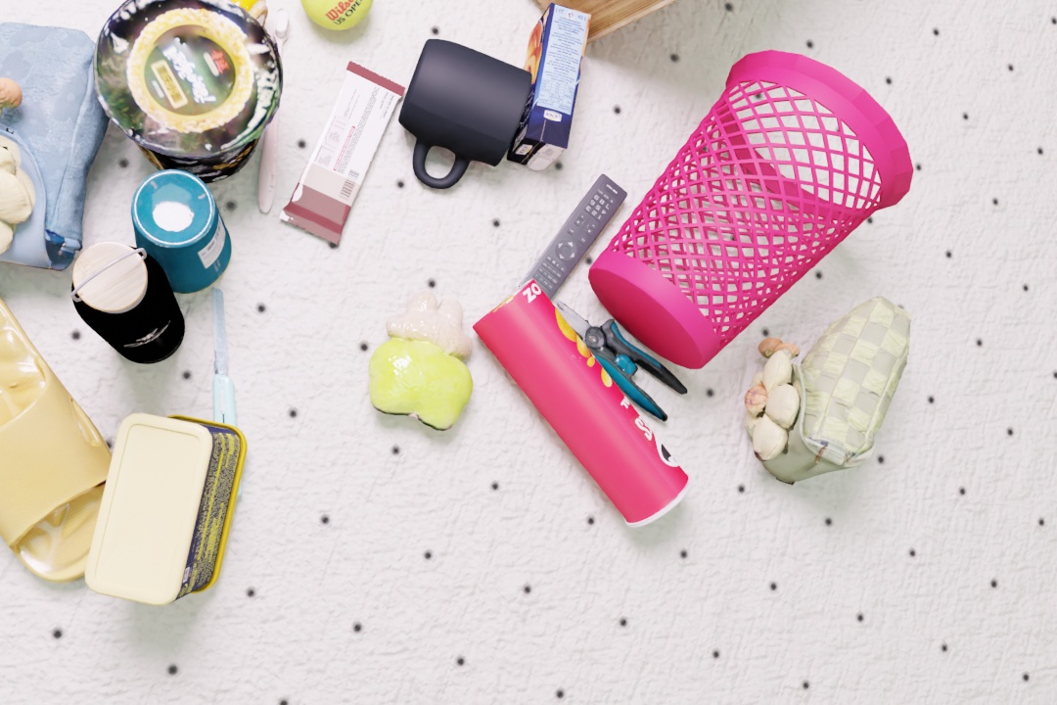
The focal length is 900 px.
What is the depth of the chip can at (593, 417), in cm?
77.2
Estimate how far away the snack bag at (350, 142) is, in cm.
78.5
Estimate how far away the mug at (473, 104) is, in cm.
78.0
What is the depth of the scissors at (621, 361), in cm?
80.9
